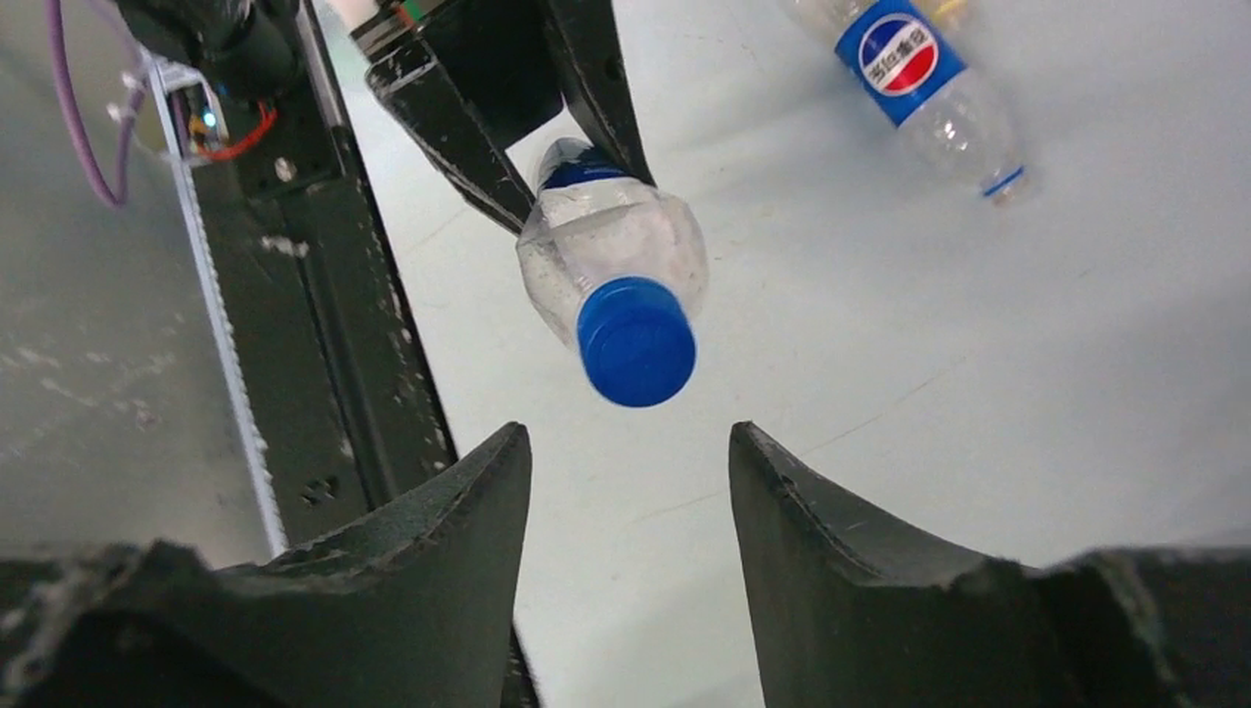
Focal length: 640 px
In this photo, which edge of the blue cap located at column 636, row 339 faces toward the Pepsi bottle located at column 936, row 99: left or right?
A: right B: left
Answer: A
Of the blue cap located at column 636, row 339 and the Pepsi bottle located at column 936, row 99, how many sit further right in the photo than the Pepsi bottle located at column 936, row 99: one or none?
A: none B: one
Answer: A
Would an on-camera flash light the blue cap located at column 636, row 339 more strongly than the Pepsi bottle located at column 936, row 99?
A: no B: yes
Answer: B
